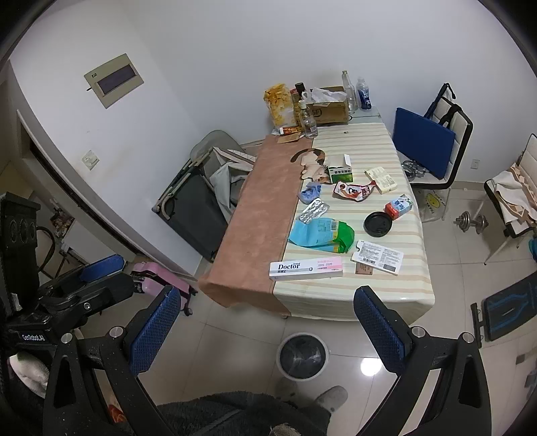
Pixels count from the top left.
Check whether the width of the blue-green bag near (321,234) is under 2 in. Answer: no
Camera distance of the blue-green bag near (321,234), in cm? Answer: The camera is 60.3 cm from the blue-green bag near (321,234).
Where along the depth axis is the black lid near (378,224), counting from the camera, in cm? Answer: That's 57.4 cm.
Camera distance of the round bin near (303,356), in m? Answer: About 0.986 m.
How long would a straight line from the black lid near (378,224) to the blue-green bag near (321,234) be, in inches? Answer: approx 7.3 in
